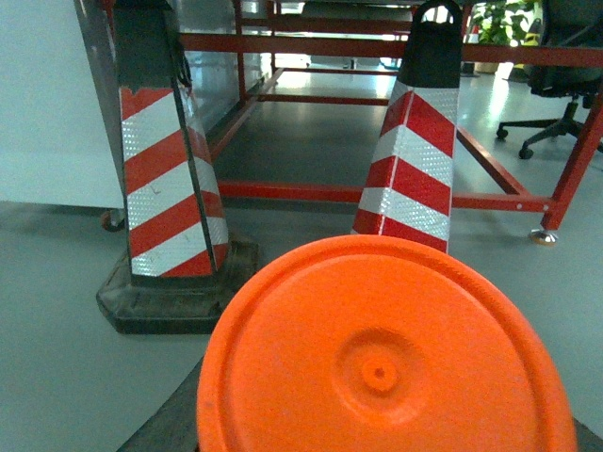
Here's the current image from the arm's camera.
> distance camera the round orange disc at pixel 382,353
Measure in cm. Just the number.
7.4
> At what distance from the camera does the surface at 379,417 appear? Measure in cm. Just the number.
7.1
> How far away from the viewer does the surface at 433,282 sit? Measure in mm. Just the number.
71
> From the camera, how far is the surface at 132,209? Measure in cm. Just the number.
79.0
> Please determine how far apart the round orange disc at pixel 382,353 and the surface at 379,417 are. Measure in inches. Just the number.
0.5
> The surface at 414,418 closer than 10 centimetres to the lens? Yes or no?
Yes
